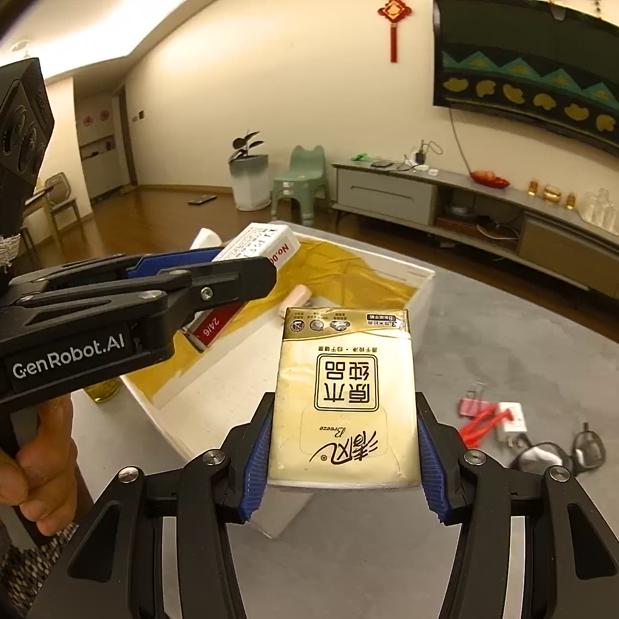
<question>Before I do anything, I need to know how wide the gold tissue pack at column 345, row 420 is. (Unit: centimetres)</question>
<answer>5.0</answer>
<question>Need the farther of the gold tissue pack at column 345, row 420 and the white foam box at column 194, row 411 from the camera.</question>
<answer>white foam box</answer>
